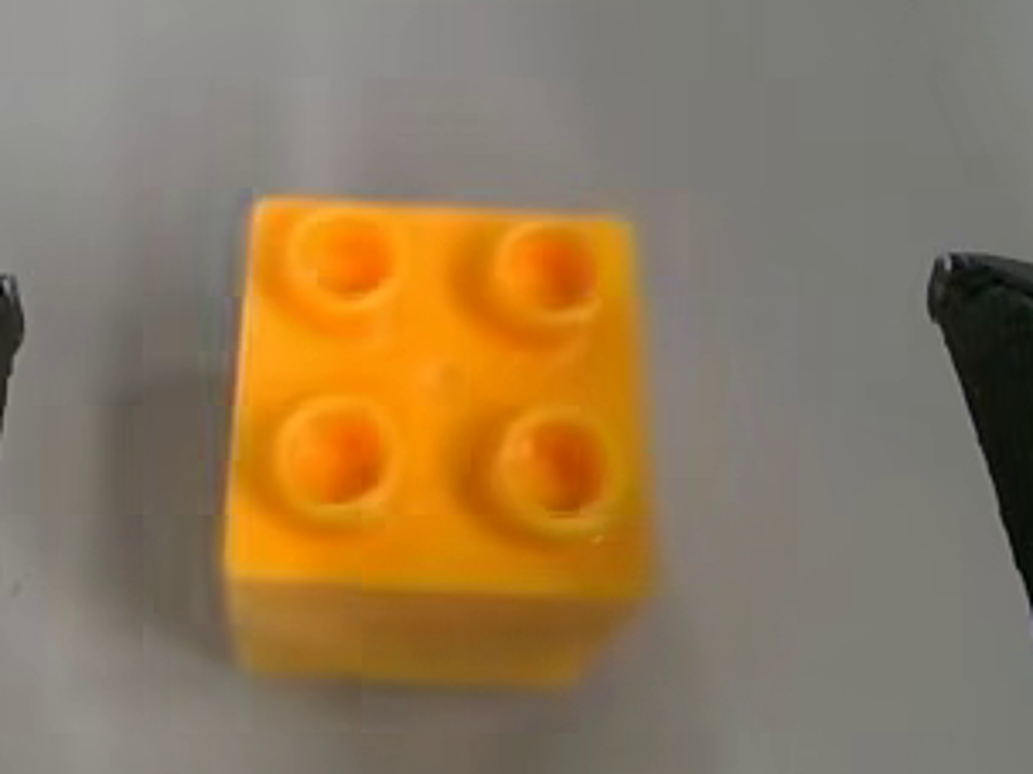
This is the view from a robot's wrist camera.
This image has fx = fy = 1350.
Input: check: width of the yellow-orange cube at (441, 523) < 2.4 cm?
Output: no
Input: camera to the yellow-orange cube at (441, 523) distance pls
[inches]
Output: 4.3 in
